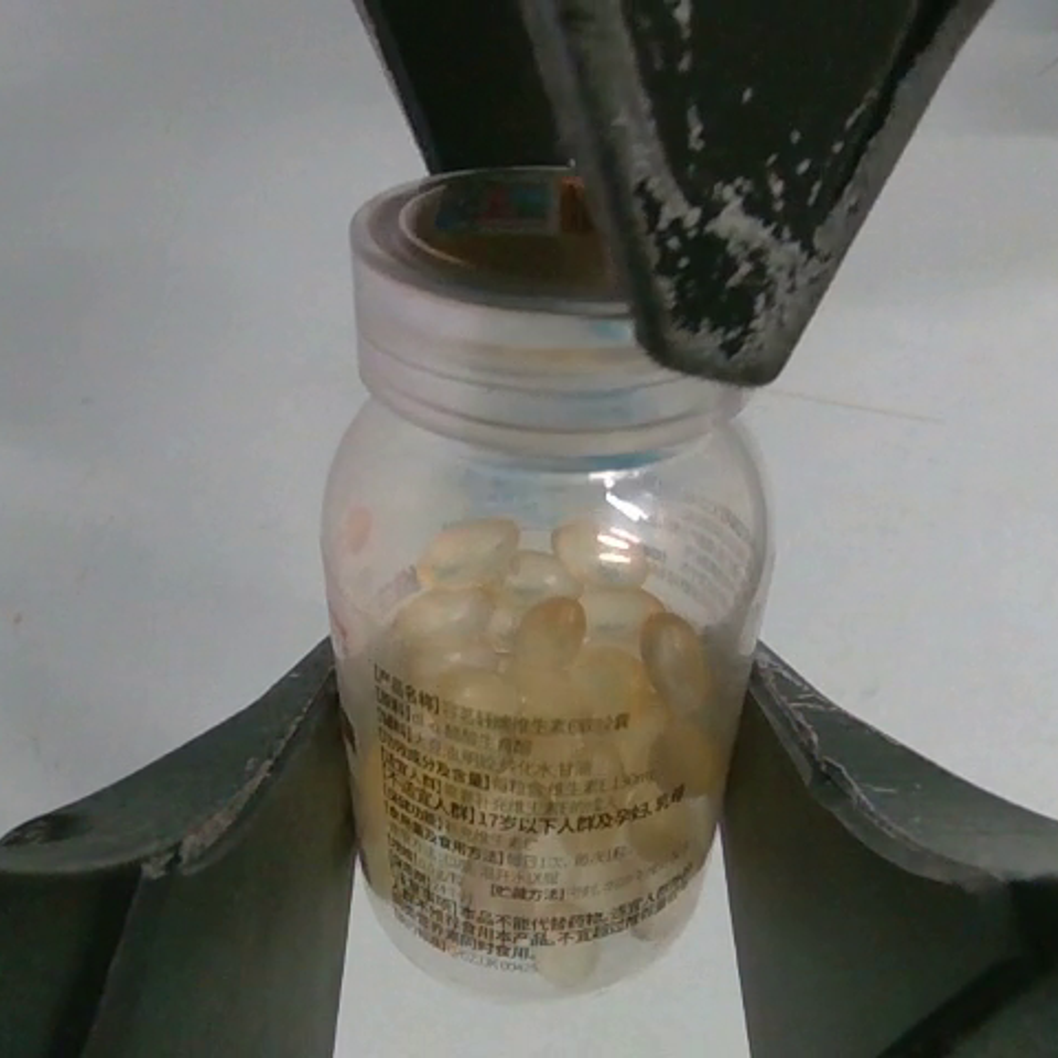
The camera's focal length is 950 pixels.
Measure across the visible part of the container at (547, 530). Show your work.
Actual span ≈ 9.5 cm
Edges: (509, 170), (591, 989)
Apparent span = √((591 − 509)² + (989 − 170)²) = 823 px
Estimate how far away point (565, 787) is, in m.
0.10
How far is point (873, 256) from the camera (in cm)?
34.6
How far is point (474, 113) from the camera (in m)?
0.10
